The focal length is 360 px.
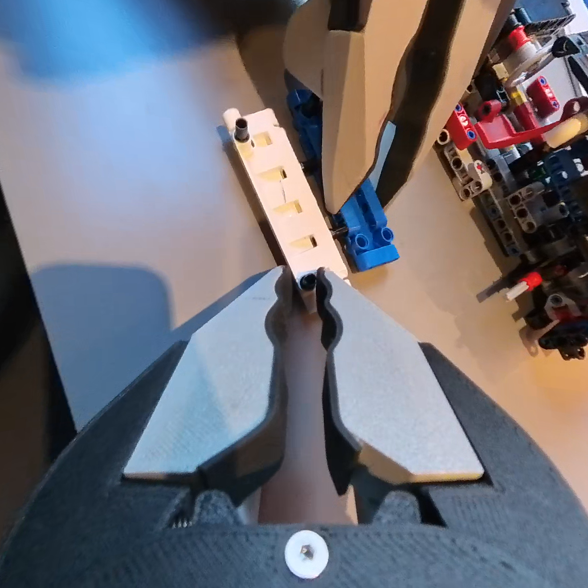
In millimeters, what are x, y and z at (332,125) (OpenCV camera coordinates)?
(15, -62, 135)

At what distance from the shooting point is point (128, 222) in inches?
5.51

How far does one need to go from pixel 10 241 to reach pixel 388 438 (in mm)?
139

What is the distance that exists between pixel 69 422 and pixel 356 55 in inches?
5.98

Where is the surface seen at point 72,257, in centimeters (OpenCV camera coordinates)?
(-7.8, -1.3, 13.1)

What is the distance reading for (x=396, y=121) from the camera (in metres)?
0.160

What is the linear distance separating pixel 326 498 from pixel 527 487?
0.315ft

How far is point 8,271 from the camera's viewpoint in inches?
4.96

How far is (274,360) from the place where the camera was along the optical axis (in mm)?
90

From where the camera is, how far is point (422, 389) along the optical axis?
80mm

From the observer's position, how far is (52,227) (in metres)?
0.131

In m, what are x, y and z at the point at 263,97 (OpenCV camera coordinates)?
(-0.013, -0.092, 0.173)

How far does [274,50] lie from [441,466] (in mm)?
195

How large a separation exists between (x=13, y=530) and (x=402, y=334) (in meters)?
0.088

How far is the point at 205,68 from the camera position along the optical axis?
166 mm

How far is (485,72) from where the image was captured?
190 mm

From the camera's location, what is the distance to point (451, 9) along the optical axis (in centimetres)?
13.2
